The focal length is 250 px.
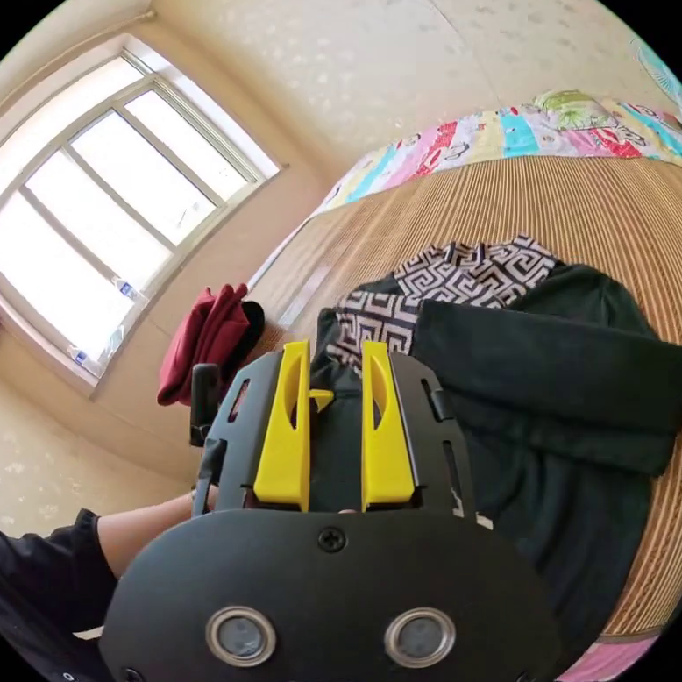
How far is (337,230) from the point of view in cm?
83.8

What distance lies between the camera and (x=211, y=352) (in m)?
0.559

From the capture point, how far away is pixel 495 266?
0.323m

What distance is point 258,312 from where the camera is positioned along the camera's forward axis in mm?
658

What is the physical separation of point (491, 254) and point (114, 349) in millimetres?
1799

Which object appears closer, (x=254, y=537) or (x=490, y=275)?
(x=254, y=537)

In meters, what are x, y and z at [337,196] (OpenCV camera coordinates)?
(-0.015, -0.755, 1.172)

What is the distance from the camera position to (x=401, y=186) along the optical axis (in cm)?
77.1

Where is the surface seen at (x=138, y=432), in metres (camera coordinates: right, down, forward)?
(-1.338, 0.597, 1.226)

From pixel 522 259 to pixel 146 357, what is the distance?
1.762m

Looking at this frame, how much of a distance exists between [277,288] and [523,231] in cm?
72.9

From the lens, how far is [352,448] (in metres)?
0.294

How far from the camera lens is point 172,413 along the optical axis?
1.368 m

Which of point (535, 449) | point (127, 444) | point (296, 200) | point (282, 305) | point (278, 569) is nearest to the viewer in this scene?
point (278, 569)

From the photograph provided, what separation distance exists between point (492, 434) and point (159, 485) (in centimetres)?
196.0

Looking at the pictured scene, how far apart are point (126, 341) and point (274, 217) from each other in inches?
51.50

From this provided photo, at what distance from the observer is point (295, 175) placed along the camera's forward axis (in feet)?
5.515

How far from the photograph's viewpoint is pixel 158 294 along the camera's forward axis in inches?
49.15

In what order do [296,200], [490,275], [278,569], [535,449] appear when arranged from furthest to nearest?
[296,200] → [490,275] → [535,449] → [278,569]

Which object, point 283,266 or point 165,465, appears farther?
point 165,465

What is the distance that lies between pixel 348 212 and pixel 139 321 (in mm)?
1339

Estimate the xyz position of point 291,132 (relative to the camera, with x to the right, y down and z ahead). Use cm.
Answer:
(-37.4, -167.0, 154.3)

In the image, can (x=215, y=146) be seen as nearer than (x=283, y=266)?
No
